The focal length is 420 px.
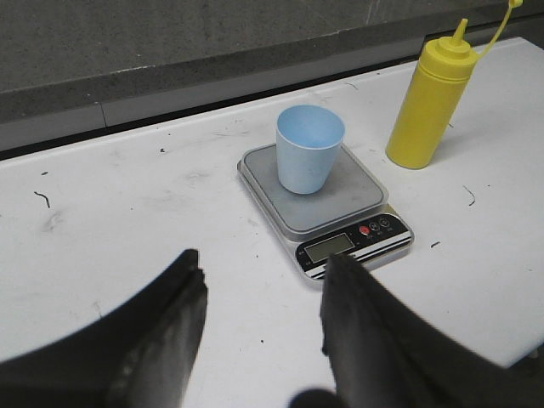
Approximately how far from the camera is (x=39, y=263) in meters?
0.442

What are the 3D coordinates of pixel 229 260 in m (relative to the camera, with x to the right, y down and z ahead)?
(-0.048, 0.083, 0.461)

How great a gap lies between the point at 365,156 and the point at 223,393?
37.2 centimetres

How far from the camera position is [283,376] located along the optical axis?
38.0cm

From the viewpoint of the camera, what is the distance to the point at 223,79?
617 mm

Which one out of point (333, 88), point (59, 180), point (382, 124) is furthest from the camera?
point (333, 88)

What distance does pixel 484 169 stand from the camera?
0.605 meters

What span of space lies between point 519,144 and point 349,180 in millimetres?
325

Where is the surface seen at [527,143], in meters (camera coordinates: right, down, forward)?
(0.398, -0.065, 0.656)

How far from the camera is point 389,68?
78.6 cm

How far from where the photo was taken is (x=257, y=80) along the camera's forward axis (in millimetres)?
662

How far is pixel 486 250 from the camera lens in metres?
0.500

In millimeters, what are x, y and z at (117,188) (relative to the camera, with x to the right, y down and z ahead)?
(-194, 4, 524)

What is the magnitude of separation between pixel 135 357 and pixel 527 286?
512 millimetres

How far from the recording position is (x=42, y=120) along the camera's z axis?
0.538 meters

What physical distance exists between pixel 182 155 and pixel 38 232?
0.647ft

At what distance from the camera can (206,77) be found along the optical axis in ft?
1.968

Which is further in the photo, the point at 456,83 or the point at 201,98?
the point at 201,98

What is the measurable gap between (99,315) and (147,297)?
0.363 meters

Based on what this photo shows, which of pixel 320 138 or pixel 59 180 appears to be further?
pixel 59 180

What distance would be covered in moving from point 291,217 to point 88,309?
224 mm

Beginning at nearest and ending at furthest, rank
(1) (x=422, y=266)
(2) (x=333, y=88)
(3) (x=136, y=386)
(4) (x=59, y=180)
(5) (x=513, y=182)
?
(3) (x=136, y=386)
(1) (x=422, y=266)
(4) (x=59, y=180)
(5) (x=513, y=182)
(2) (x=333, y=88)

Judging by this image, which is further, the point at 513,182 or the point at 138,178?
the point at 513,182
